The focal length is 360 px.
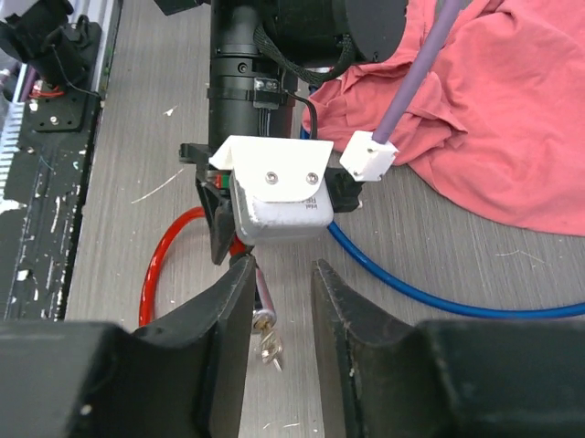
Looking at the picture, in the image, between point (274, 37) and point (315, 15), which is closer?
point (315, 15)

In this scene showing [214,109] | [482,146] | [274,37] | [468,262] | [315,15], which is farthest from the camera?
[482,146]

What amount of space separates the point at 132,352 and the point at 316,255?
39.6cm

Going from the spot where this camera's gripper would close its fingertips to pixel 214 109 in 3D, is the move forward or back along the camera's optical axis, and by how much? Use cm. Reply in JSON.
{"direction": "forward", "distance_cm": 7.6}

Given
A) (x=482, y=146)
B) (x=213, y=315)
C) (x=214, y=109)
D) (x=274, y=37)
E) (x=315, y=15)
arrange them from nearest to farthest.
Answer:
(x=213, y=315) < (x=315, y=15) < (x=274, y=37) < (x=214, y=109) < (x=482, y=146)

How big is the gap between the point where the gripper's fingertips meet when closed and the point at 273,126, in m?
0.110

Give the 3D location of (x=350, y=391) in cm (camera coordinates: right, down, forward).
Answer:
(1.0, 2.8, 5.9)

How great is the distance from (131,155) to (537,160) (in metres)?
0.533

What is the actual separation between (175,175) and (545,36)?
521 millimetres

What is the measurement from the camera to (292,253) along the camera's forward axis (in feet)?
1.426

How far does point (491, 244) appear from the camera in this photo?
428mm

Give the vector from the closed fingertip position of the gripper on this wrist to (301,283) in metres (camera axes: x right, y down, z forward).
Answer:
(0.018, 0.053, 0.272)

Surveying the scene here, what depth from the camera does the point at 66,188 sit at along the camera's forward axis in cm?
47.6

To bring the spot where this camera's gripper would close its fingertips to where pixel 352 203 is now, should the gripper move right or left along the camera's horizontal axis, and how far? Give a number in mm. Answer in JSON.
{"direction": "right", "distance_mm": 34}

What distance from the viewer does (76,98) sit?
51.2 cm

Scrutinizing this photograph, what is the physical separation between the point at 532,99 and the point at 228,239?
0.470 m

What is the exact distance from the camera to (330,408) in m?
0.084

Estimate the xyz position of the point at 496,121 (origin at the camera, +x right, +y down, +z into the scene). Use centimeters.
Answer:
(27.6, -13.4, 47.0)

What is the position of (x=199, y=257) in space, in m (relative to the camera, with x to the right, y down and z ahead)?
(-0.107, 0.042, 0.437)

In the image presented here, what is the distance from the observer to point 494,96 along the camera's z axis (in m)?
0.485

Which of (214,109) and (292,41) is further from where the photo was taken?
(214,109)

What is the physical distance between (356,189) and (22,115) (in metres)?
0.559

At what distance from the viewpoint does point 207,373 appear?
6.2cm

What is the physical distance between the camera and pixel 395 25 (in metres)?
0.180

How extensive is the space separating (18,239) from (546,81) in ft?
2.380

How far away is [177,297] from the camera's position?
1.386 ft

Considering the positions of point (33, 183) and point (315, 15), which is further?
point (33, 183)
